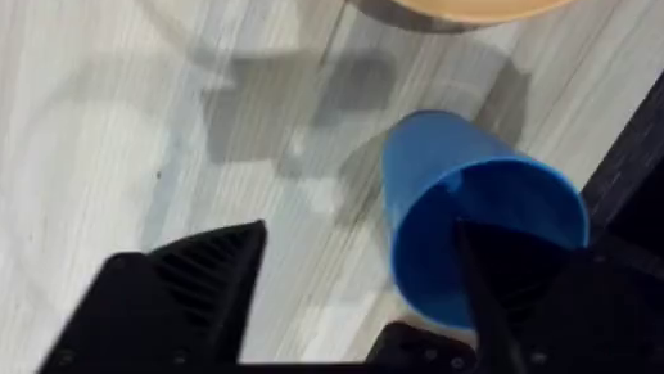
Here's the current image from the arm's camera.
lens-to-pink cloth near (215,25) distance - not in this picture
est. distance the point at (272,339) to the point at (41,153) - 17.5 cm
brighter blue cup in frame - yes
